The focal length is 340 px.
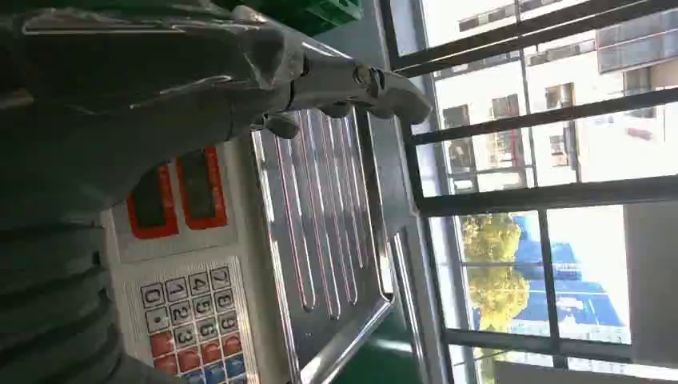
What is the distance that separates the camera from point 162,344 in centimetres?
24.3

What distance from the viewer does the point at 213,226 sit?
27.1 centimetres
